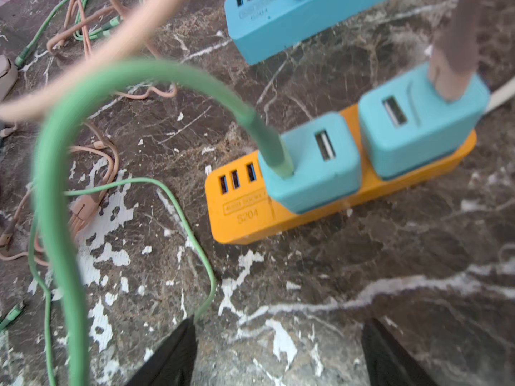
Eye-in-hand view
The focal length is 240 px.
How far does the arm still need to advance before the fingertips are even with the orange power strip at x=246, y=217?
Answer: 0.063 metres
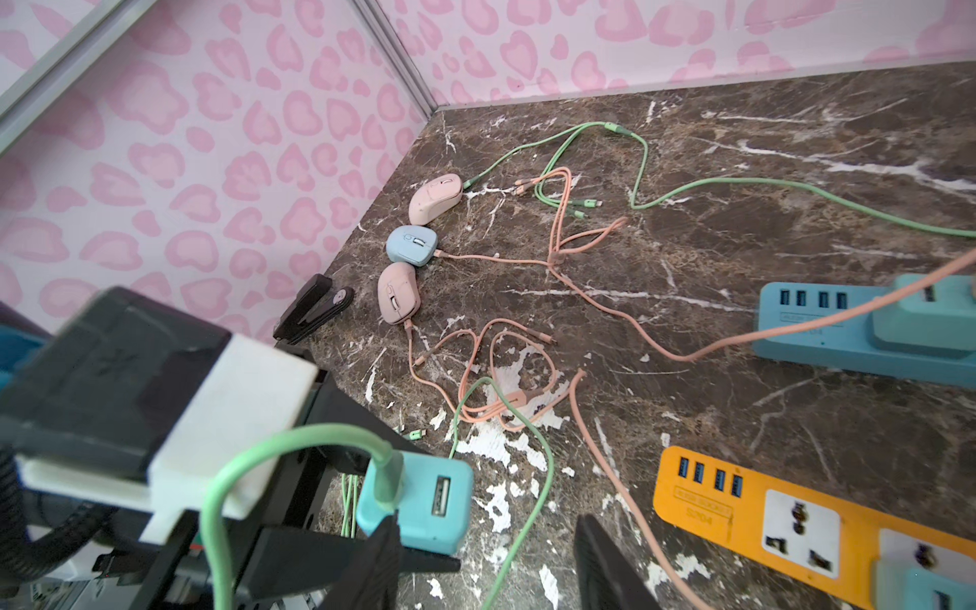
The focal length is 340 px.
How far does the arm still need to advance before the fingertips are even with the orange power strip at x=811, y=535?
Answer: 0.063 metres
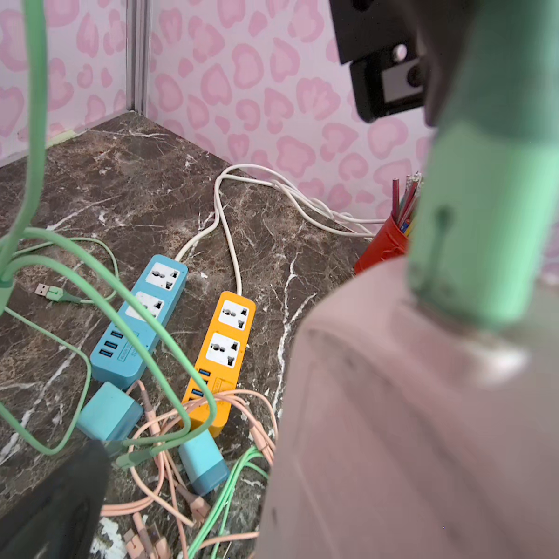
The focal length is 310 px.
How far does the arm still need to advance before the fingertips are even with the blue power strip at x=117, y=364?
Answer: 0.183 metres
